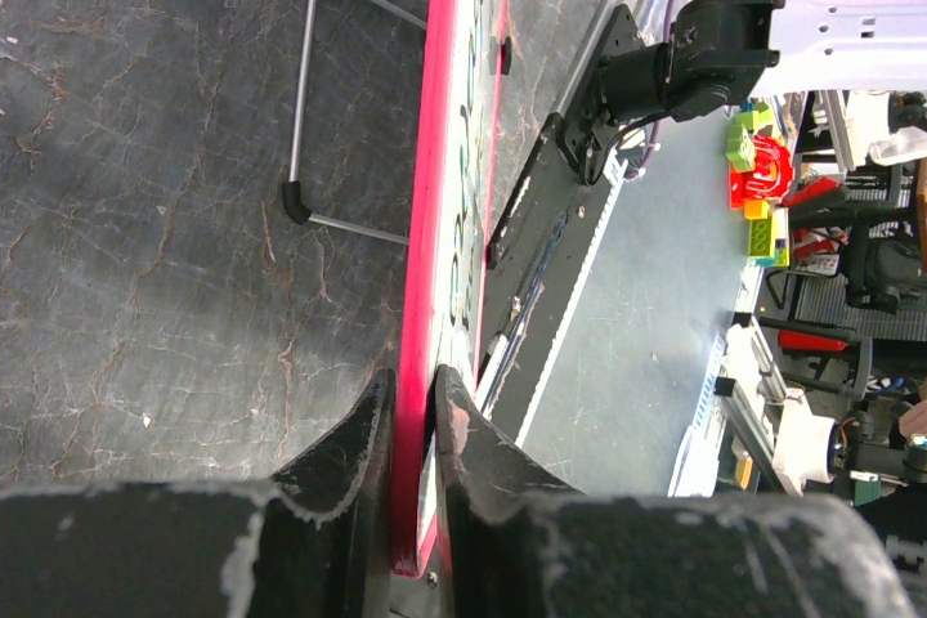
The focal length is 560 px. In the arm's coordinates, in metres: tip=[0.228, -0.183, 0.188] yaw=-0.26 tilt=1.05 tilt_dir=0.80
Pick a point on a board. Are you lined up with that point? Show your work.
Board: at (429, 337)
Spot straight below the gripper: (186, 341)
Gap right in the image ≈ -0.018 m (as if seen from straight overhead; perspective puts the point's pixel right of the landing spot)
Gap up in the image ≈ 0.014 m
Image right, in the arm's axes = (cos(yaw), sin(yaw)) = (cos(-0.26), sin(-0.26)) = (0.966, -0.257)
Image up, in the arm's axes = (-sin(yaw), cos(yaw)) = (0.257, 0.966)
Move = gap right × image right + gap up × image up = -0.018 × (0.966, -0.257) + 0.014 × (0.257, 0.966) = (-0.014, 0.018) m
Target = tip + move = (0.228, -0.183) + (-0.014, 0.018) = (0.214, -0.165) m
Length of the move = √((-0.014)² + 0.018²) = 0.023 m
Lined up (within 0.02 m)? 0.023 ≥ 0.02, so no
